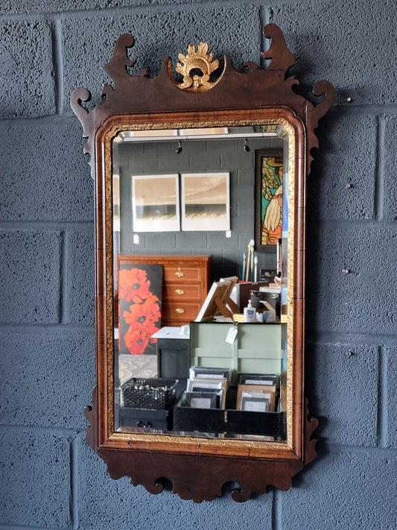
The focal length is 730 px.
Question: Estimate how far the carved wooden mirror frame at (201,109) lies from the mirror glass at (202,281) in the physical scene. Report lengths in metres.
Answer: Approx. 0.36 m

Question: Estimate how far the concrete block at (155,41) lies from the antique mirror at (201,270) in the physical scene. Report lengths in metres.
Answer: Approx. 0.50 m

Question: Estimate how far the spot at pixel (61,149) lies from the spot at pixel (157,352) in the physical scene. Report lengths in metres.
Answer: Approx. 0.50 m

Question: Estimate how far the spot at pixel (243,366) lies from the spot at pixel (24,311) in the physical scene. Report lengths in metres.
Answer: Approx. 0.51 m

